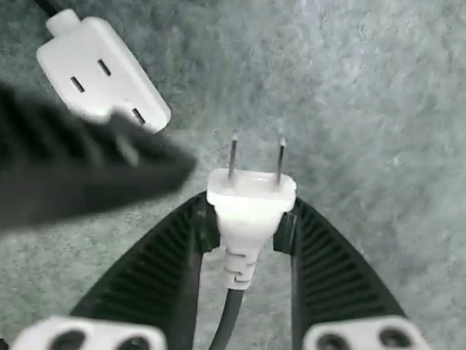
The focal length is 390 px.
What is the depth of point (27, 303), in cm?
18.8
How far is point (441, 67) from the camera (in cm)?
19.2
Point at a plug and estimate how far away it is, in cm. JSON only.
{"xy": [250, 191], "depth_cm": 11.1}
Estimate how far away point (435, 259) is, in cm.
22.3
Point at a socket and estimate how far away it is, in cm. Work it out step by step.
Position in the image: (99, 79)
Opposite edges: (64, 103), (133, 54)
Size in pixels = √((133 − 64)² + (103 − 54)²) = 85 px
Physical size ≈ 3.2 cm
Depth = focal length × physical size ÷ size in pixels = 390 × 3.2 ÷ 85 = 14.7 cm
